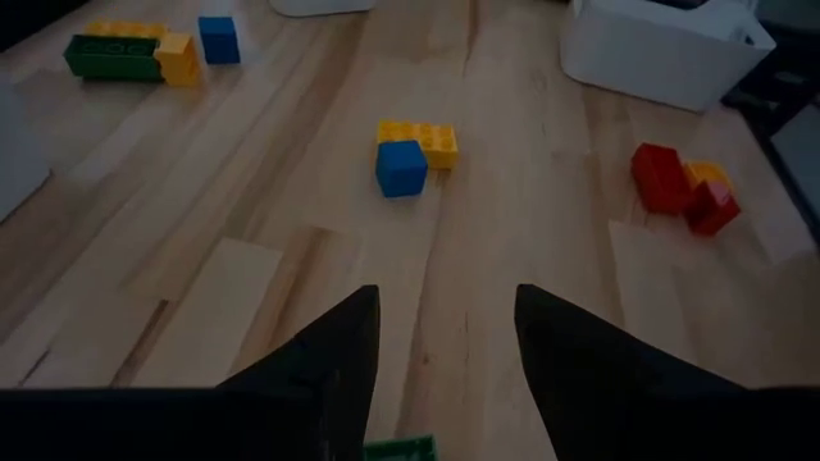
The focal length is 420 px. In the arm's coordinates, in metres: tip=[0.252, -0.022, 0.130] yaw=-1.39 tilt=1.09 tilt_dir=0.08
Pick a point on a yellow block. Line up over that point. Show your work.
Yellow block: pixel (701, 170)
Spot straight below the gripper: (387, 441)
Offset right in the picture ≈ 0.261 m
Offset up in the picture ≈ 0.224 m
Picture right, in the arm's axes = (cos(yaw), sin(yaw)) = (cos(-1.39), sin(-1.39)) = (0.180, -0.984)
Picture up, in the arm's axes = (-sin(yaw), cos(yaw)) = (0.984, 0.180)
Move = offset right × picture right + offset up × picture up = 0.261 × (0.180, -0.984) + 0.224 × (0.984, 0.180) = (0.267, -0.217) m
Goal = tip + move = (0.252, -0.022) + (0.267, -0.217) = (0.519, -0.239) m
Distance to move = √(0.267² + (-0.217)²) = 0.344 m
Lined up already (within 0.02 m)? 0.344 ≥ 0.02, so no
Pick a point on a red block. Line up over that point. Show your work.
Red block: pixel (664, 190)
Spot straight below the gripper: (387, 441)
Offset right in the picture ≈ 0.214 m
Offset up in the picture ≈ 0.194 m
Picture right, in the arm's axes = (cos(yaw), sin(yaw)) = (cos(-1.39), sin(-1.39)) = (0.180, -0.984)
Picture up, in the arm's axes = (-sin(yaw), cos(yaw)) = (0.984, 0.180)
Move = offset right × picture right + offset up × picture up = 0.214 × (0.180, -0.984) + 0.194 × (0.984, 0.180) = (0.229, -0.176) m
Goal = tip + move = (0.252, -0.022) + (0.229, -0.176) = (0.481, -0.198) m
Distance to move = √(0.229² + (-0.176)²) = 0.289 m
Lined up already (within 0.02 m)? 0.289 ≥ 0.02, so no
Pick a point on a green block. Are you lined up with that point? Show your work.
Green block: pixel (115, 58)
Spot straight below the gripper: (387, 441)
Offset right in the picture ≈ -0.237 m
Offset up in the picture ≈ 0.268 m
Picture right, in the arm's axes = (cos(yaw), sin(yaw)) = (cos(-1.39), sin(-1.39)) = (0.180, -0.984)
Picture up, in the arm's axes = (-sin(yaw), cos(yaw)) = (0.984, 0.180)
Move = offset right × picture right + offset up × picture up = -0.237 × (0.180, -0.984) + 0.268 × (0.984, 0.180) = (0.221, 0.281) m
Goal = tip + move = (0.252, -0.022) + (0.221, 0.281) = (0.473, 0.259) m
Distance to move = √(0.221² + 0.281²) = 0.357 m
Lined up (within 0.02 m)? 0.357 ≥ 0.02, so no
